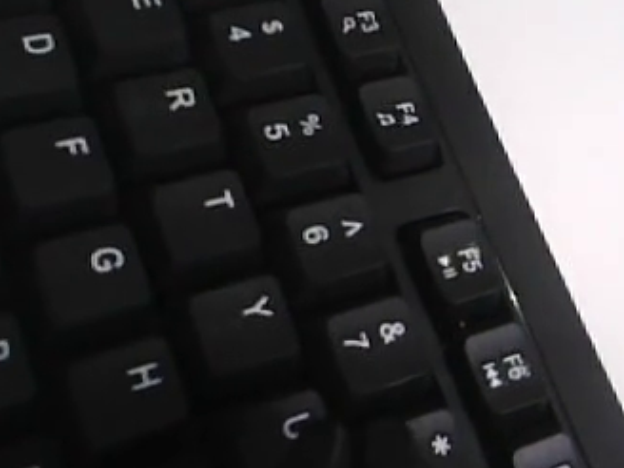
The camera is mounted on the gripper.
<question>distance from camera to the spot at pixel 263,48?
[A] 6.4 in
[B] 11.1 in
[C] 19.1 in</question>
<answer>A</answer>
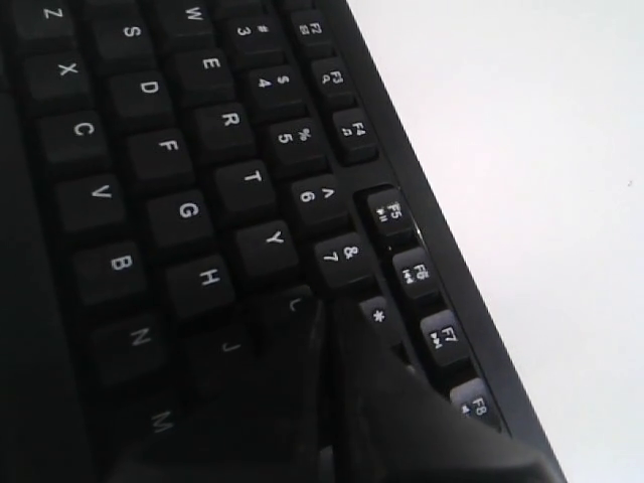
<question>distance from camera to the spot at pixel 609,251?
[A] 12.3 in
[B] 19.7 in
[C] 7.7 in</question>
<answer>C</answer>
